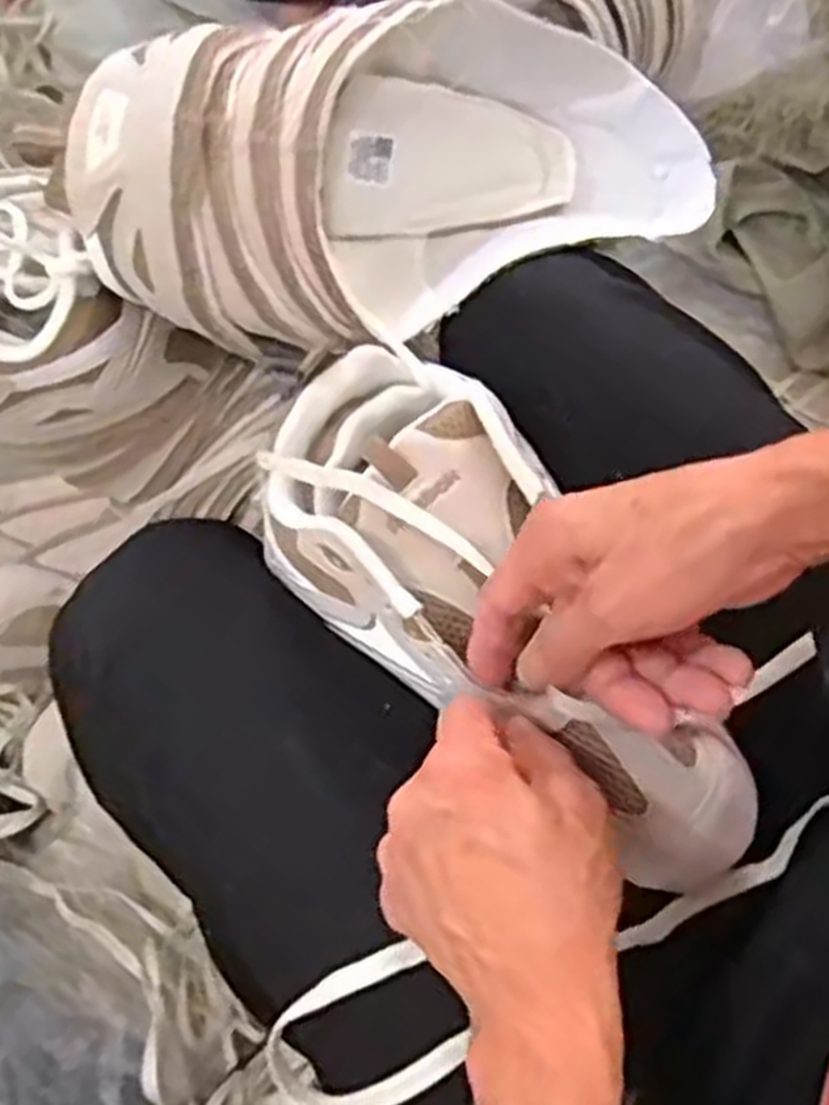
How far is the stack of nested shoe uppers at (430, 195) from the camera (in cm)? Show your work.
Edge pixels: (70, 216), (701, 139)
Actual span ≈ 30.0 cm
Span in pixels = √((701 - 70)² + (216 - 139)²) = 636 px
Focal length ≈ 1040 px
Depth = focal length × actual span / span in pixels = 1040 × 30.0 / 636 = 49.1 cm
